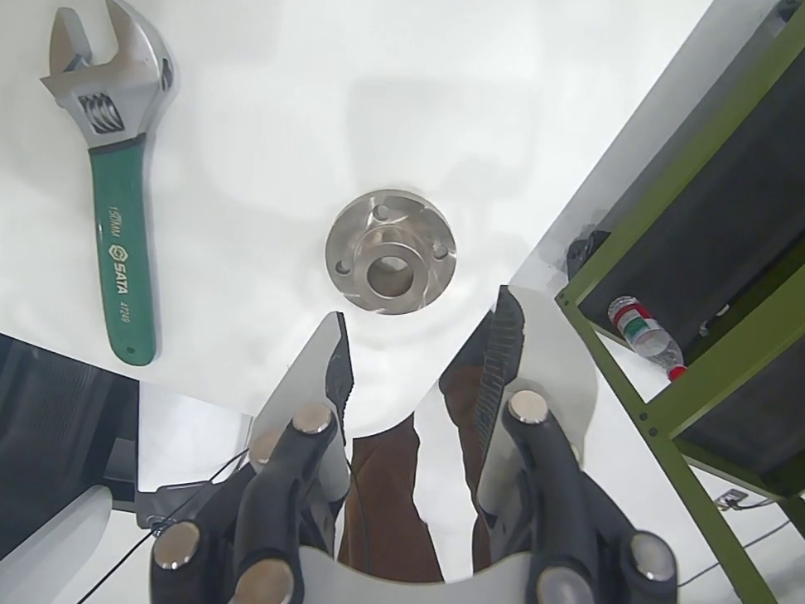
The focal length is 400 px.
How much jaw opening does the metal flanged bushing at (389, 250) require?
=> 5.3 centimetres
